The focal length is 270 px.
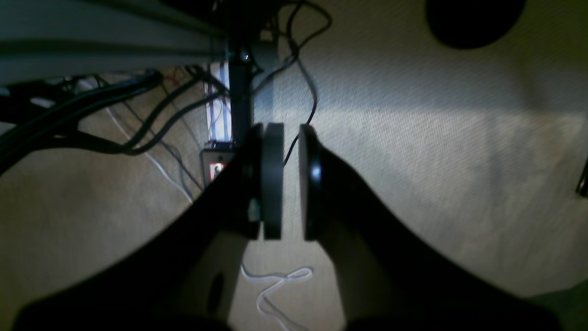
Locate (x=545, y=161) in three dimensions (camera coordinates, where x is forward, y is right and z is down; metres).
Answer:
(0.315, 0.294, -0.005)

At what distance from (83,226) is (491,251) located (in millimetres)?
557

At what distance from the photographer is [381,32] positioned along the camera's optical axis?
0.266 m

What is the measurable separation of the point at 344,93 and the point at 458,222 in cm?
22.6

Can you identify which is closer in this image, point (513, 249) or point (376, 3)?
point (376, 3)

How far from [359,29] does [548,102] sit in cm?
21.9

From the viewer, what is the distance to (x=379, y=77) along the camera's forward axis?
11.11 inches

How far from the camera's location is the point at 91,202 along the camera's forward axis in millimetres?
346

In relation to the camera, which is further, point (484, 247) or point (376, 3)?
point (484, 247)

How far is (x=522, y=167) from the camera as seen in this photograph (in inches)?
12.57

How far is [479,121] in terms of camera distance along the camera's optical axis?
11.76 inches

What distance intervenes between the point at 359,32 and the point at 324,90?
0.211 feet

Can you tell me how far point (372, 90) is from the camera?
287 mm

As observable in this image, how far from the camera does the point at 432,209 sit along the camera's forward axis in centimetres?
34.0

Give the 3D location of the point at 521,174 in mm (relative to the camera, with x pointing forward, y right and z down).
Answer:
(323, 272, 11)

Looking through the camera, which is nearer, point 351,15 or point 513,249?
point 351,15

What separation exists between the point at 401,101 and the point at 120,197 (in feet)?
1.196

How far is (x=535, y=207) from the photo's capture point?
0.340 m

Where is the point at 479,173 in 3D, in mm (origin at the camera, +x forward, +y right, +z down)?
(322, 221, 10)

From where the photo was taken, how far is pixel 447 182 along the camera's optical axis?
0.327 meters
